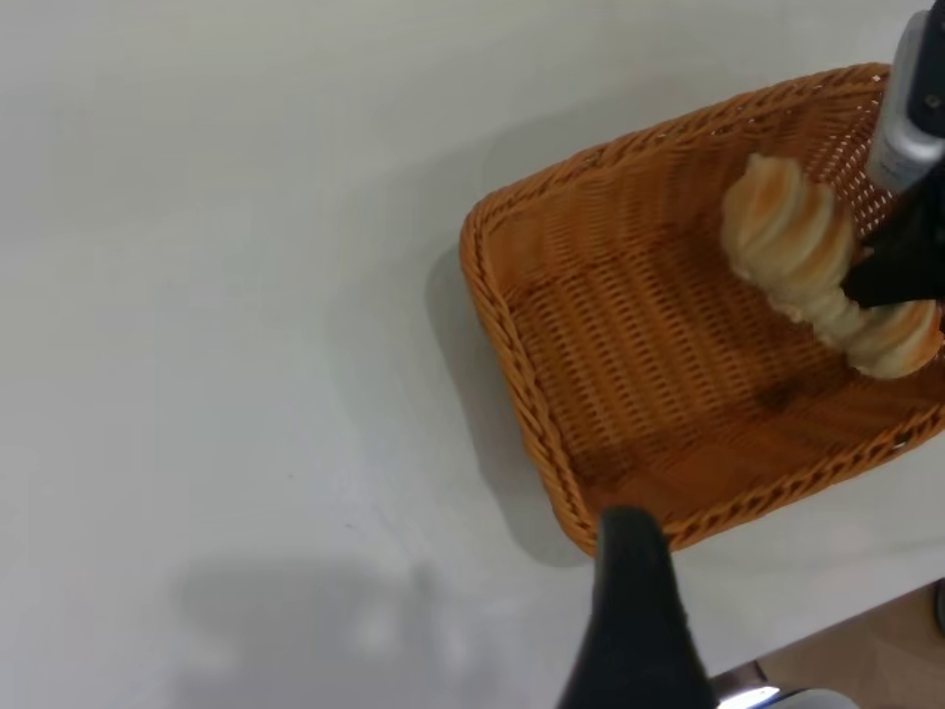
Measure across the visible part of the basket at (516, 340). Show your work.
Physical span ~ 21.4 cm
Edge pixels: (657, 125), (795, 500)
Apparent span = sqrt((795 - 657)**2 + (500 - 125)**2) = 400 px
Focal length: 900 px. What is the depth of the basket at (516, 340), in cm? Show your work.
Distance from the camera = focal length * physical span / apparent span = 900 * 21.4 / 400 = 48.1 cm
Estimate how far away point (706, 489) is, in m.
0.481
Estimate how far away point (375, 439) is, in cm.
52.1
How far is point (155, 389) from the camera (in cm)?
50.6
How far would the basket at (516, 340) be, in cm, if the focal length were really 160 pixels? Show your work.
Distance from the camera = focal length * physical span / apparent span = 160 * 21.4 / 400 = 8.6 cm
